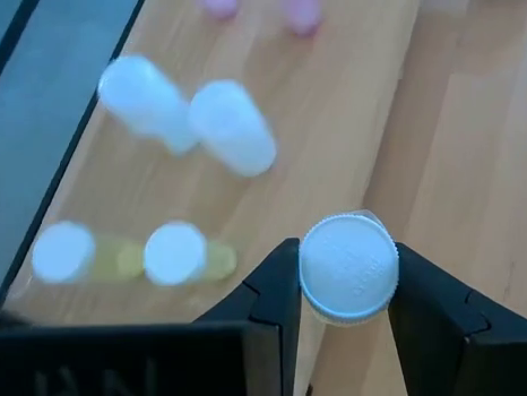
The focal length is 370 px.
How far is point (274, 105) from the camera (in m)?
0.240
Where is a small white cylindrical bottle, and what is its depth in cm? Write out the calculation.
Pixel: (226, 119)
Edges: (206, 147), (259, 111)
Span in the image = sqrt((259 - 206)**2 + (147 - 111)**2) = 64 px
Real span ~ 3.3 cm
Depth = focal length * real span / span in the image = 370 * 3.3 / 64 = 19.1 cm
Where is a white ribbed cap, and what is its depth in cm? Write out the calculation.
Pixel: (175, 250)
Edges: (144, 254), (206, 254)
Span in the image = 206 - 144 = 62 px
Real span ~ 2.8 cm
Depth = focal length * real span / span in the image = 370 * 2.8 / 62 = 16.7 cm
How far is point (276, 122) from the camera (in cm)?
23.7
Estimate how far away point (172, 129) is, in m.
0.216
